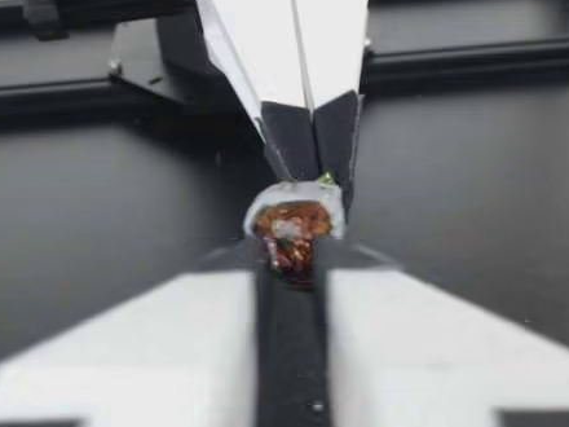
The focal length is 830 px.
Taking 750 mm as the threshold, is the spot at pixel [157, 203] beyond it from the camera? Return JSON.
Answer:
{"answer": false}
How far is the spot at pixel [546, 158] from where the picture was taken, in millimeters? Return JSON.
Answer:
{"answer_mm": 527}
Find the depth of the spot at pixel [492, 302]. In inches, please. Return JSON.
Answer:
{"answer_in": 17.0}
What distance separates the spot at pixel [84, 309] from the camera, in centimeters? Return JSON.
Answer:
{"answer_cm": 44.8}
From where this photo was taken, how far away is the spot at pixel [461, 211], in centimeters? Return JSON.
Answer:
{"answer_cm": 49.1}
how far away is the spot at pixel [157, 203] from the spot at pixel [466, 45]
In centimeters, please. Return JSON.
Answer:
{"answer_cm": 26.6}
